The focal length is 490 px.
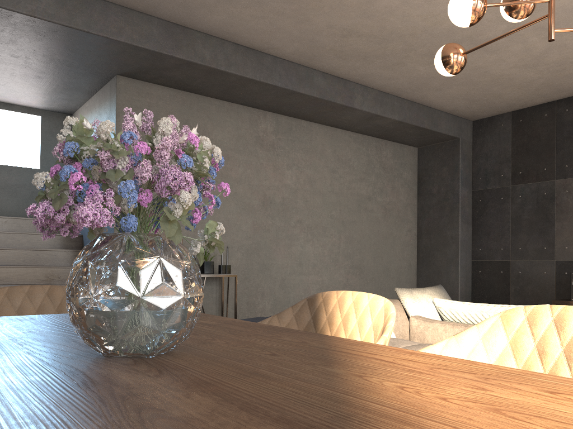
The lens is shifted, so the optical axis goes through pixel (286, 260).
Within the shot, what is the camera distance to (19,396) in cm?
53

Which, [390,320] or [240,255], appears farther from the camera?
[240,255]

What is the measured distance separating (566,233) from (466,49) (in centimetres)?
276

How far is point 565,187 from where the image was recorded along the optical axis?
6.15 m

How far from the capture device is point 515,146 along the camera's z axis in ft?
21.9

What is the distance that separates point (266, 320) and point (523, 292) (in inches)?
230

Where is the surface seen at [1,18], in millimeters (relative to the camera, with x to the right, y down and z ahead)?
(-2145, -1820, 3725)

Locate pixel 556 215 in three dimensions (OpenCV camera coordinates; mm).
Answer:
(3404, -561, 6230)

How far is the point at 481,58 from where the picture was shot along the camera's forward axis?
16.5ft

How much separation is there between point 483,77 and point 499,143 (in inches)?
61.8

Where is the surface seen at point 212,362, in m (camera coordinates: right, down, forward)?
(-0.11, 0.15, 0.74)

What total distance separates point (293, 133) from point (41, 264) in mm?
3244

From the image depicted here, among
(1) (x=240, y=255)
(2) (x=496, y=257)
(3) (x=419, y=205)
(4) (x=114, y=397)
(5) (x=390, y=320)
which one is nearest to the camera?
(4) (x=114, y=397)

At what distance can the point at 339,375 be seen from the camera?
0.66m

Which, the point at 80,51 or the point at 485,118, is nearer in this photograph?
the point at 80,51

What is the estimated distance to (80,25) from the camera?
12.8ft

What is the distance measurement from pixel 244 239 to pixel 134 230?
4.98 metres

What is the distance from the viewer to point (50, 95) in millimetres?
5412

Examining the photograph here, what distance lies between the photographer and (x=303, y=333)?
106 centimetres

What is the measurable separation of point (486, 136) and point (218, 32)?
14.0 feet

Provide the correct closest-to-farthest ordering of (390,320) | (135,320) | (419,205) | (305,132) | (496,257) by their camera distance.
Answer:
1. (135,320)
2. (390,320)
3. (305,132)
4. (496,257)
5. (419,205)

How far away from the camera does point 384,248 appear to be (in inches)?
281

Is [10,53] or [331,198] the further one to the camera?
[331,198]
